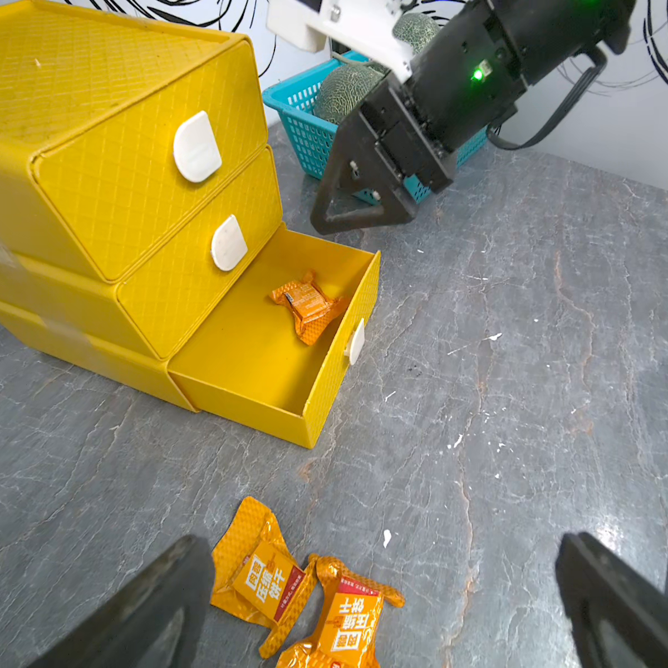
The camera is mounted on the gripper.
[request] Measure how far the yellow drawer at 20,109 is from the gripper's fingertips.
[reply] 27.6 centimeters.
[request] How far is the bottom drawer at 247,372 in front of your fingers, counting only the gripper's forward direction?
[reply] 24.9 centimeters.
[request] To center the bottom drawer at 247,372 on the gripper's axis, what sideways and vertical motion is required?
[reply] Left 13.2 centimeters, then down 10.5 centimeters.
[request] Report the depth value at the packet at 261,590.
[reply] 24.9 centimeters.
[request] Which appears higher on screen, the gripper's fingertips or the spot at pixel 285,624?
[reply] The gripper's fingertips.
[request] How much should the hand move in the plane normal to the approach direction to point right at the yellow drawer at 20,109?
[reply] Left 19.5 centimeters, then up 10.0 centimeters.
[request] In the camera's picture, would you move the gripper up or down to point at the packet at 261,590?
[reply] Down.
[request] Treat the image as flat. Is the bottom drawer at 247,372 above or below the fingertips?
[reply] Above.
